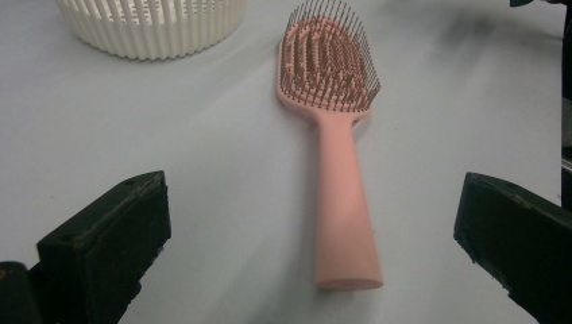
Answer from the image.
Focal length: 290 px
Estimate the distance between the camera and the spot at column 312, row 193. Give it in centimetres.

Maybe 17.8 cm.

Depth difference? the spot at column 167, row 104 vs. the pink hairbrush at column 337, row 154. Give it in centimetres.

It's 3.5 cm deeper.

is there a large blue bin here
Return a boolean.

false

